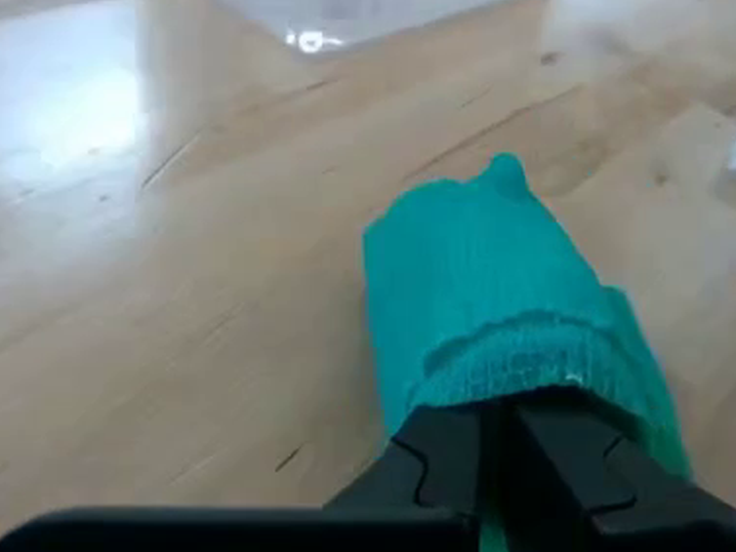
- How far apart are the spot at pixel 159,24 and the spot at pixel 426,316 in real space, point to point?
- That's roughly 0.24 m.
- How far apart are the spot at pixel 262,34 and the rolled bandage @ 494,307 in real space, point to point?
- That's roughly 0.24 m.
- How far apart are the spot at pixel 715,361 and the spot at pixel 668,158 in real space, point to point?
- That's roughly 0.12 m.
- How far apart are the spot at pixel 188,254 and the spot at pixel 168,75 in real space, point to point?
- That's roughly 0.10 m.
